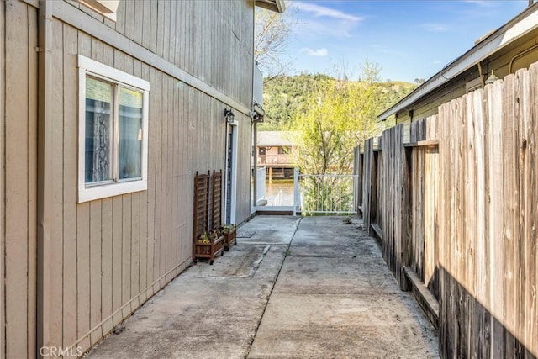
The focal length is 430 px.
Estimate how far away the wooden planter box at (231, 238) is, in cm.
638.7
